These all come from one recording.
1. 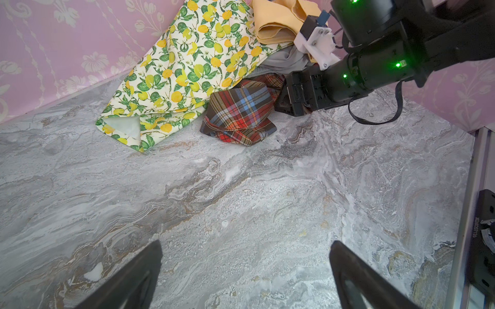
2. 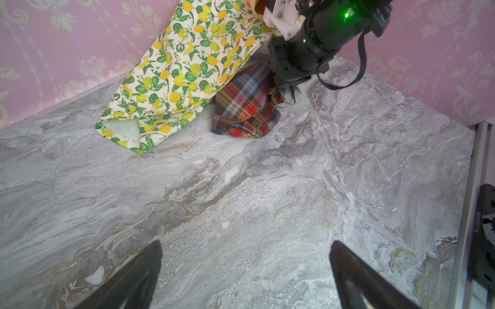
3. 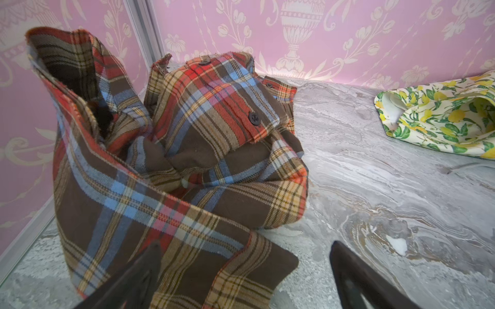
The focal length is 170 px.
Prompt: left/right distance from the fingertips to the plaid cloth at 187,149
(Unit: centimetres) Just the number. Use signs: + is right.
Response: -4.9

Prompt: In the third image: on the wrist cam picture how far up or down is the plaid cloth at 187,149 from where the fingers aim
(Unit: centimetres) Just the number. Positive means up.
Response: 2.2

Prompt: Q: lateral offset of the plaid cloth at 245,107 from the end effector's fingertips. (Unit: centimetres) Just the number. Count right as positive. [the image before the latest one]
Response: 0.3

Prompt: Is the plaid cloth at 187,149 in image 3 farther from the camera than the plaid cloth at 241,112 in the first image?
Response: no

